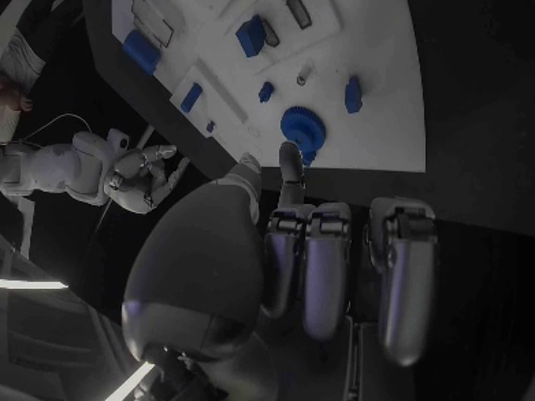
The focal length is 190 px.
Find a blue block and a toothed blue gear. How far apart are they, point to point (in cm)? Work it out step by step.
Blue block: pixel (251, 36), depth ≈ 13.1 cm
Toothed blue gear: pixel (300, 125), depth ≈ 21.3 cm
Offset in the image plane ≈ 6.8 cm
Depth offset = 21.3 − 13.1 = 8.2 cm
Distance = √(offset in the image plane² + depth offset²) = √(6.8² + 8.2²) = 10.7 cm
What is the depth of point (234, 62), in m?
0.203
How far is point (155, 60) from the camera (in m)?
0.242
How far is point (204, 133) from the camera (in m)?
0.373
